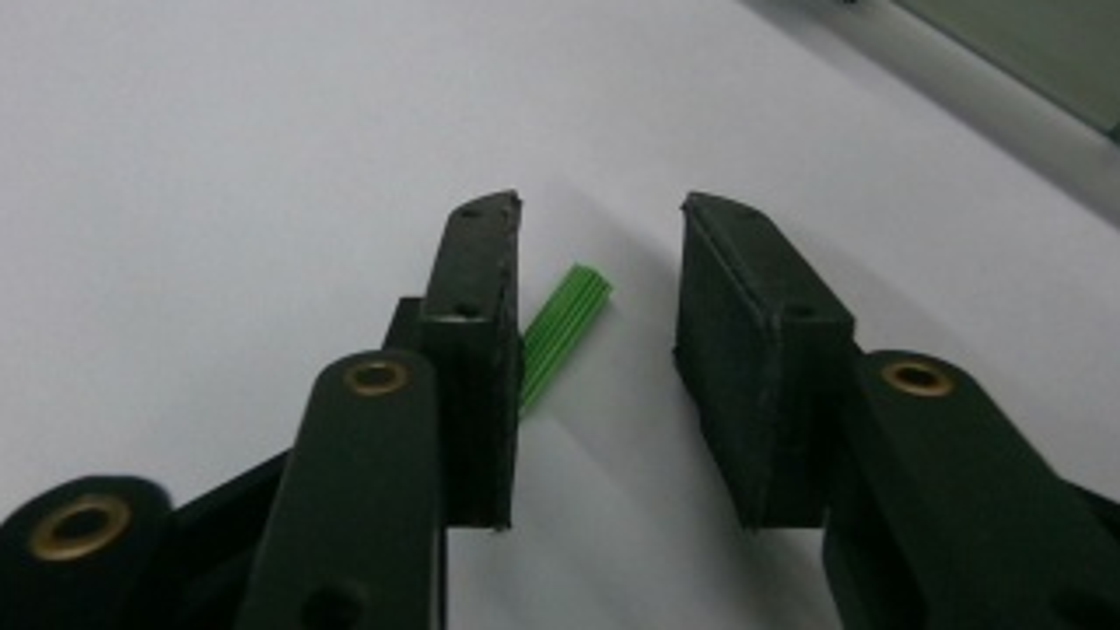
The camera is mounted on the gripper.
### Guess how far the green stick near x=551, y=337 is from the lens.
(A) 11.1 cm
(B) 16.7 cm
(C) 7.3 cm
(A) 11.1 cm

